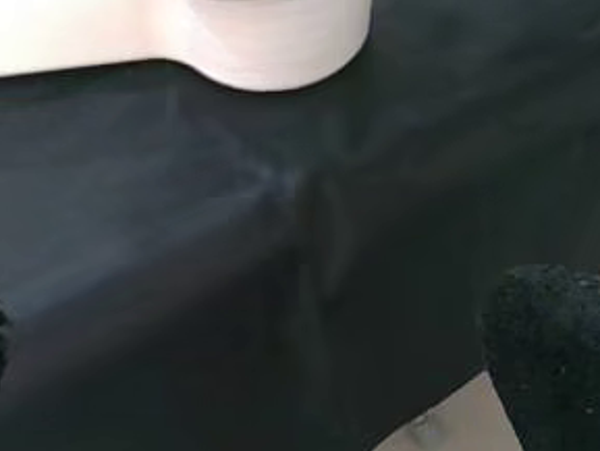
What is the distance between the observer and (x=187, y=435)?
261 millimetres

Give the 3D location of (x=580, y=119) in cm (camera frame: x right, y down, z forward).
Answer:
(8.9, -3.4, 28.7)

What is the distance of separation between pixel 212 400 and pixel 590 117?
0.152 metres

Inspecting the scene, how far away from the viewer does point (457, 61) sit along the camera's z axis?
0.908 ft

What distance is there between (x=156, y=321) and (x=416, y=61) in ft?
0.384

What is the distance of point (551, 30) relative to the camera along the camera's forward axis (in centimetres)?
28.5

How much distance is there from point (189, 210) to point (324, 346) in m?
0.064

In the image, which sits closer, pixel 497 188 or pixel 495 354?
pixel 495 354

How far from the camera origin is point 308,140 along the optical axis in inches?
10.23

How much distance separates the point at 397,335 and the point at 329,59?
3.69 inches

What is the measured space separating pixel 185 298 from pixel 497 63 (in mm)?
124

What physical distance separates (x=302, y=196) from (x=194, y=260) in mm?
37

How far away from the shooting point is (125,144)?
26.1 cm

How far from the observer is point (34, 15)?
0.264 metres

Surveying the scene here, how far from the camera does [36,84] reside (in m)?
0.279

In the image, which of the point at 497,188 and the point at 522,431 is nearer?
the point at 522,431

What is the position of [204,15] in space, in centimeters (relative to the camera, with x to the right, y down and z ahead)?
(-2.9, -6.4, 25.5)

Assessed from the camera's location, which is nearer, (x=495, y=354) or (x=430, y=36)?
(x=495, y=354)

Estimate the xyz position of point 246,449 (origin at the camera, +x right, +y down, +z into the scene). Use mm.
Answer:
(-18, 74, 277)

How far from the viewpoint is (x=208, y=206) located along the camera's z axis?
248 millimetres

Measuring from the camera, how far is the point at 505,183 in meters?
0.281
